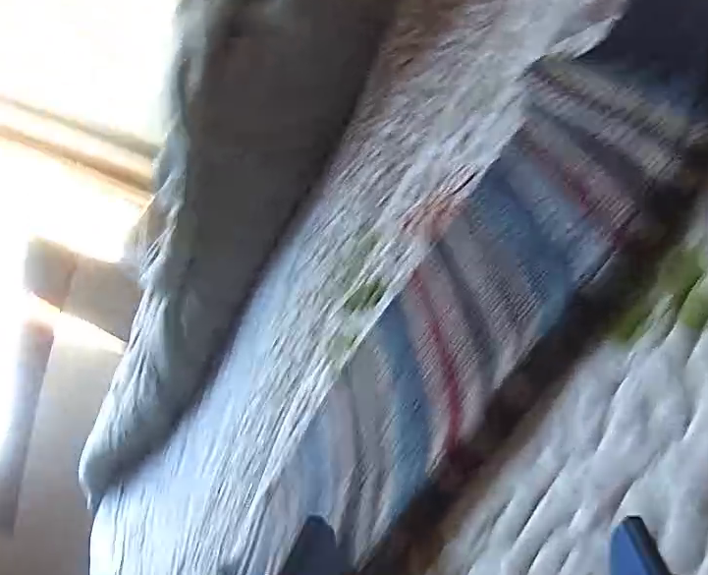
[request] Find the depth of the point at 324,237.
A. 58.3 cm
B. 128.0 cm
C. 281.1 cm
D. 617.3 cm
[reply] A
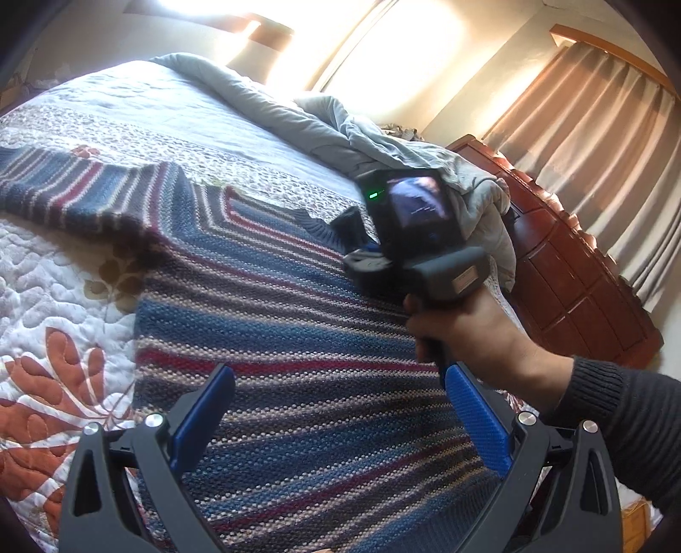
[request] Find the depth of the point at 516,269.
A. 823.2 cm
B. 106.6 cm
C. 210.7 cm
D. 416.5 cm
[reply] B
